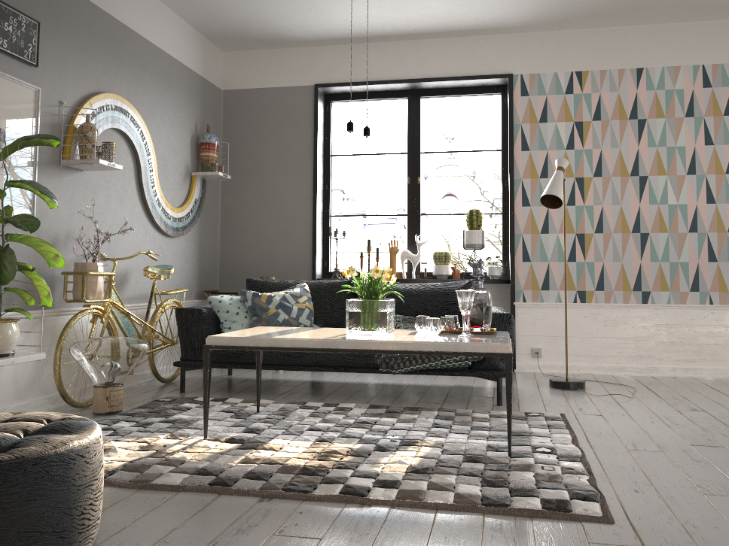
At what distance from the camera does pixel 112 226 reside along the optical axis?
4.67 meters

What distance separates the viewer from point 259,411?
12.9 ft

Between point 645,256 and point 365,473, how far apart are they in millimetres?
3874

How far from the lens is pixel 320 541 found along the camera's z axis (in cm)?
207

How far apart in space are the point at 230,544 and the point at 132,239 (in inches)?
132

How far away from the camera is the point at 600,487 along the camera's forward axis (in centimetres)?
258

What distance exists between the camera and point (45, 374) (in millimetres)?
4032

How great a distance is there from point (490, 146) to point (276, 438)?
3474 centimetres

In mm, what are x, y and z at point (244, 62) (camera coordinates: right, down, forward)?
(-1167, -2050, 6366)

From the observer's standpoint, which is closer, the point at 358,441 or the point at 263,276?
the point at 358,441

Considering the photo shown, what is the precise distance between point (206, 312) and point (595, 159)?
3.49m

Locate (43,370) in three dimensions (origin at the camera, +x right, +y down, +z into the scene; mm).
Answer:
(-1901, 574, 4012)

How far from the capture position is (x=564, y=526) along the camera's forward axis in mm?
2182

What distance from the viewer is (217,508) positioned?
92.5 inches

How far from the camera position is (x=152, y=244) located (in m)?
5.20

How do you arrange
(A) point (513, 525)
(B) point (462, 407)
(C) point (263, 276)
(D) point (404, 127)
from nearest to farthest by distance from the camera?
(A) point (513, 525)
(B) point (462, 407)
(C) point (263, 276)
(D) point (404, 127)

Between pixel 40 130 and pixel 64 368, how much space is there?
1.46 m

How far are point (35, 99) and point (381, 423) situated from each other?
2.71 metres

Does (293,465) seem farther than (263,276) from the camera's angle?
No

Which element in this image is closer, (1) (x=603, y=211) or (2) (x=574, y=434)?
(2) (x=574, y=434)

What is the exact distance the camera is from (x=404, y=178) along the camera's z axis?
37304mm

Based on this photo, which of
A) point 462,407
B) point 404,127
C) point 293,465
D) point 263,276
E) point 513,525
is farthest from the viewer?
point 404,127

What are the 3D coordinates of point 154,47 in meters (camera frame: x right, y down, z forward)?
(-1.65, -1.77, 5.16)
